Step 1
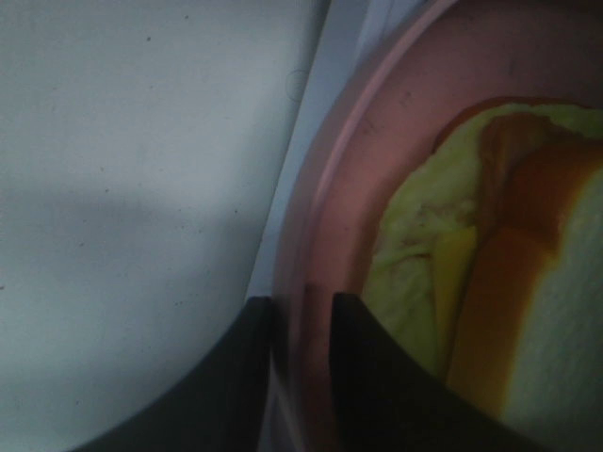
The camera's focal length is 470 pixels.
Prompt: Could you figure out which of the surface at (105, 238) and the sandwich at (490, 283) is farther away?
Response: the surface at (105, 238)

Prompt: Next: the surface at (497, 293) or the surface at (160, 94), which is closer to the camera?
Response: the surface at (497, 293)

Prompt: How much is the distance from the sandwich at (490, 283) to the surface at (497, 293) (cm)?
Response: 0.4 centimeters

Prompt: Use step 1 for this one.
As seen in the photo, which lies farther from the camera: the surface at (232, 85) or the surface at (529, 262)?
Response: the surface at (232, 85)

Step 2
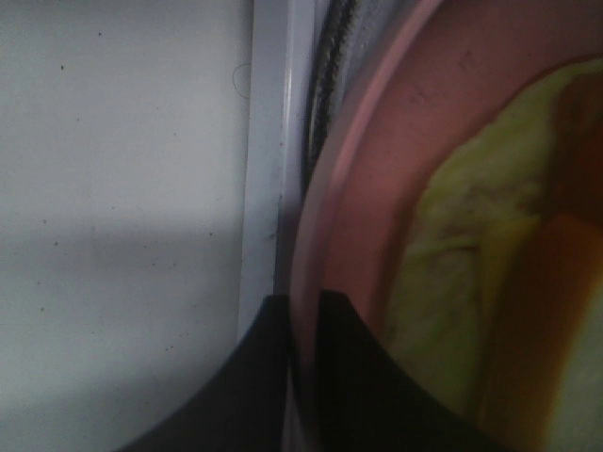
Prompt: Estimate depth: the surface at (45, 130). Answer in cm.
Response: 15.2 centimeters

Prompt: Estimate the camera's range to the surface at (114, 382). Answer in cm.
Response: 16.6 centimeters

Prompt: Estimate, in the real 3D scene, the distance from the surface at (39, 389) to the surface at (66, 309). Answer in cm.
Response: 2.7 centimeters

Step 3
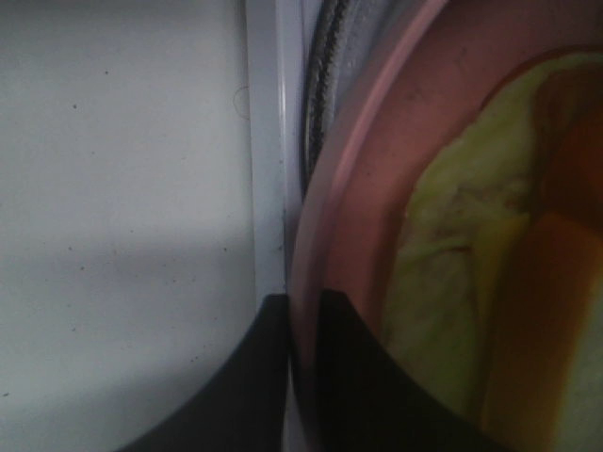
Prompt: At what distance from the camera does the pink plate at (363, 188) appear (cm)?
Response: 13.2 centimeters

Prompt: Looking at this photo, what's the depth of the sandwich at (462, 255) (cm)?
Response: 13.9 centimeters

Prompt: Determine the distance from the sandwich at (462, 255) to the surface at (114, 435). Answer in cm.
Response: 14.0 centimeters

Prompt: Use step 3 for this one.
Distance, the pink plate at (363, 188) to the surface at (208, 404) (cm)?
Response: 7.7 centimeters

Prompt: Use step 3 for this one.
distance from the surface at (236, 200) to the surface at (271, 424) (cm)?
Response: 13.3 centimeters

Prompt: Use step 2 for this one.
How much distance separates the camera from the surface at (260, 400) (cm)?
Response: 7.3 centimeters

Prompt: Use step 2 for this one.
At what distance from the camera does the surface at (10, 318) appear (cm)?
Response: 15.0 centimeters

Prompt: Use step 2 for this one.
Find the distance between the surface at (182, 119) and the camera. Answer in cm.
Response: 17.2 centimeters

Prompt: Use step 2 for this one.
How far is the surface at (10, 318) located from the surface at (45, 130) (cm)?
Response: 6.1 centimeters

